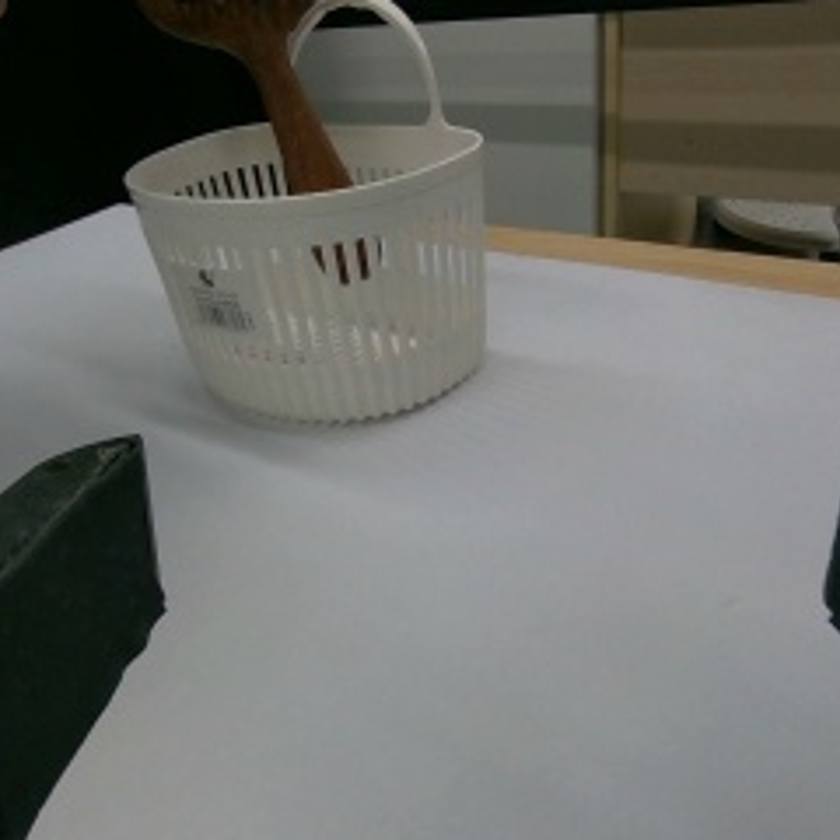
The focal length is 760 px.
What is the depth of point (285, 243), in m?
0.277
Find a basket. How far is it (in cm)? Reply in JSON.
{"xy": [320, 278], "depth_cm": 28.7}
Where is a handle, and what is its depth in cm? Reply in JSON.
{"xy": [299, 110], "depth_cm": 32.7}
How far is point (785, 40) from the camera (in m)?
1.210
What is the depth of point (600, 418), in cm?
31.2
